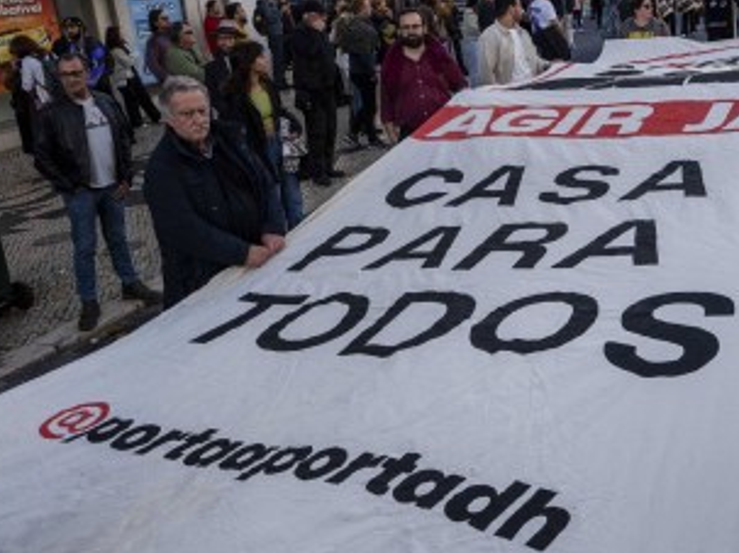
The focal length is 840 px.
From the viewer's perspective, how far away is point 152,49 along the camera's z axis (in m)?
13.1

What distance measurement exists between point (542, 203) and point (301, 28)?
6548 mm

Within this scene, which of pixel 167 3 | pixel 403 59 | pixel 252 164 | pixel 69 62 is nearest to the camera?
pixel 252 164

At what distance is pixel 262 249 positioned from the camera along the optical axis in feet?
14.2

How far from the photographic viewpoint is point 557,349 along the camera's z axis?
9.96 feet

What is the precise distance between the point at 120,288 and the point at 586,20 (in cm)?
1982

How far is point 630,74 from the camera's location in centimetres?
564

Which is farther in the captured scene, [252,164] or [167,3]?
[167,3]

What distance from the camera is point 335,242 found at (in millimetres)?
4375

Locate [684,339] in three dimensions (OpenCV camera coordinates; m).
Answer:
(1.13, 0.23, 2.90)

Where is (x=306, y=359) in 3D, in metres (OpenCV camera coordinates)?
(-0.21, 0.30, 3.47)

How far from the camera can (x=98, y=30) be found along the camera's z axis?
1594 centimetres

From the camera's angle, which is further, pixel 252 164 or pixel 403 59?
pixel 403 59

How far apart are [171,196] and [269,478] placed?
6.66 feet

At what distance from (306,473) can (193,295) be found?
171cm

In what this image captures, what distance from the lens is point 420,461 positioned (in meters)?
2.67

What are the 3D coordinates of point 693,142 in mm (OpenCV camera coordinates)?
(1684, -690, 4085)

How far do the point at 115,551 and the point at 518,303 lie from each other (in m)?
1.60

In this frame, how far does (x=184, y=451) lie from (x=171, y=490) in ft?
0.69

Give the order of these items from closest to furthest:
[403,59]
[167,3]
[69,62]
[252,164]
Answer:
[252,164], [69,62], [403,59], [167,3]

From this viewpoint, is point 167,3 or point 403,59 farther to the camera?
point 167,3

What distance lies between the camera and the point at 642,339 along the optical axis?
296 centimetres

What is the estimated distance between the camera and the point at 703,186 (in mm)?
3772
